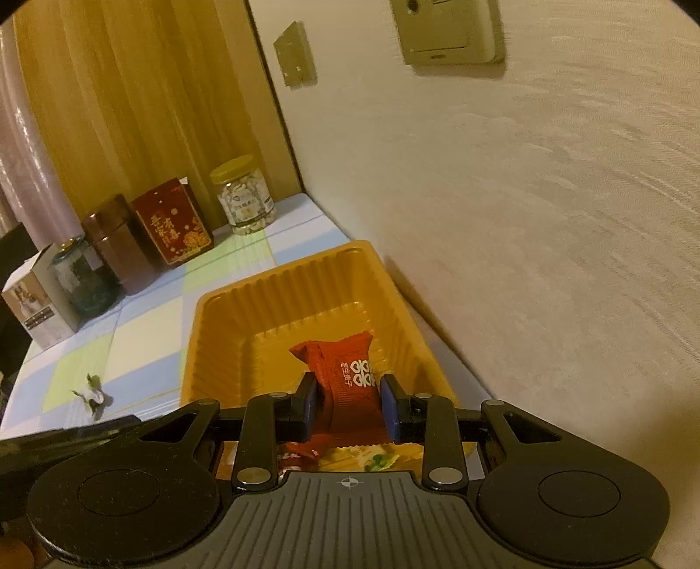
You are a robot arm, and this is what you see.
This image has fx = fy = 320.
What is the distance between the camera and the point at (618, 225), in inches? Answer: 3.7 in
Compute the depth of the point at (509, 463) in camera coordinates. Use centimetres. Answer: 5.7 cm
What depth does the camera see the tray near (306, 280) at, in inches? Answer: 14.6 in
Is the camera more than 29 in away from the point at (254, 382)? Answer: nope
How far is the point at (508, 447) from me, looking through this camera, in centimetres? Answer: 6.3 cm
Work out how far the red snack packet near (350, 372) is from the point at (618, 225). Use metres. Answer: 0.128 m
